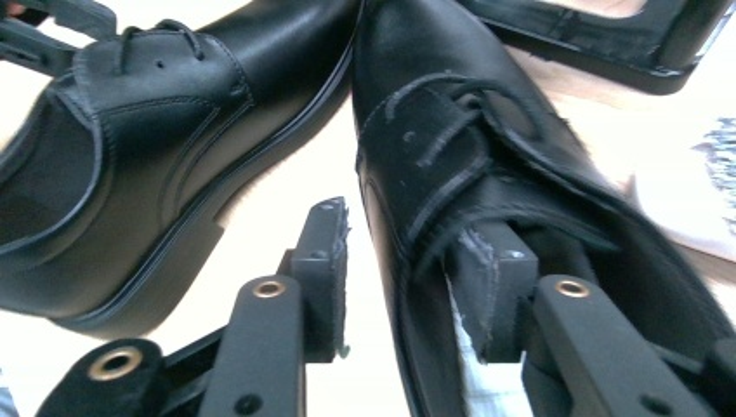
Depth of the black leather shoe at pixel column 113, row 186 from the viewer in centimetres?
16.1 cm.
